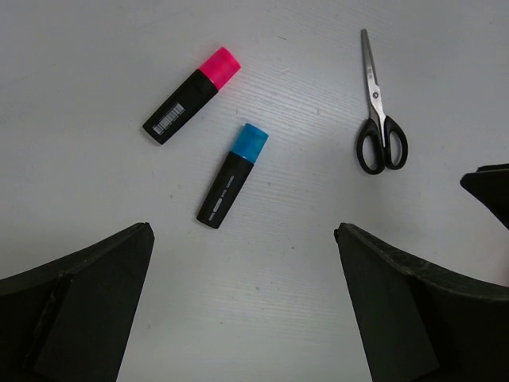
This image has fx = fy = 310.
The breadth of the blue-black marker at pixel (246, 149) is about 26 mm.
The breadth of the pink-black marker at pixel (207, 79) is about 26 mm.
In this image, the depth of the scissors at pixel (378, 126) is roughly 344 mm.
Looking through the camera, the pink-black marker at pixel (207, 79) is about 279 mm away.
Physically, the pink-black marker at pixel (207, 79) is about 104 mm in length.
